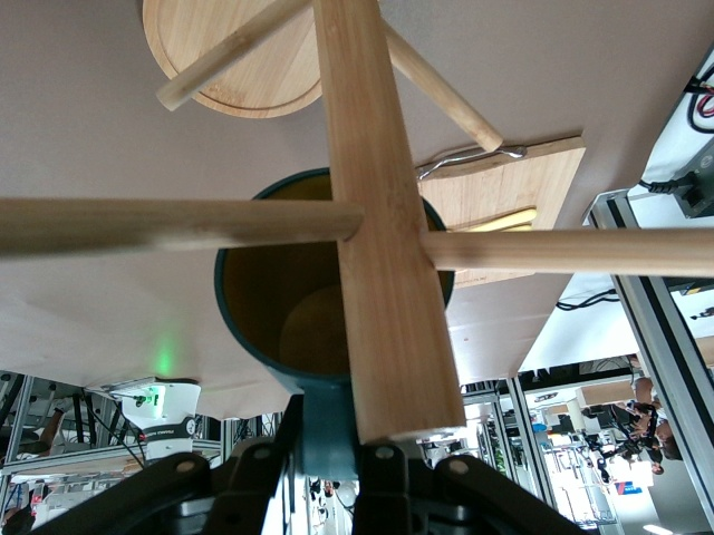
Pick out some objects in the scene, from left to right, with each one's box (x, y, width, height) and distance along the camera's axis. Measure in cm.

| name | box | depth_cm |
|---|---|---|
| wooden mug tree | [0, 0, 714, 442] | 8.9 |
| wooden cutting board | [143, 0, 178, 118] | 33.5 |
| wooden cutting board | [419, 137, 166, 151] | 49.8 |
| yellow utensil | [454, 207, 84, 25] | 54.9 |

